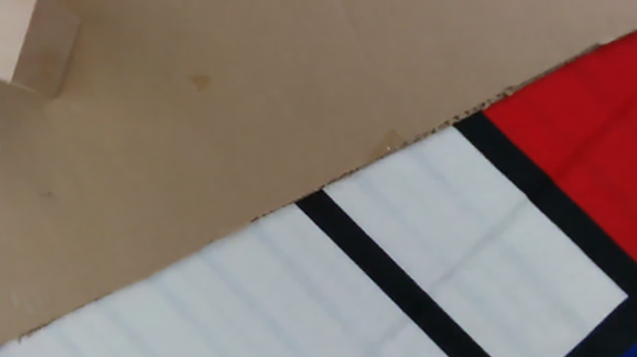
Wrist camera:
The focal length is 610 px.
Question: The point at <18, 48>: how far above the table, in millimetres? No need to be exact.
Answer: 63

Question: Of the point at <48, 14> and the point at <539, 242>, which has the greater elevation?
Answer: point at <48, 14>

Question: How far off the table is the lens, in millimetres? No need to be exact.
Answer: 439

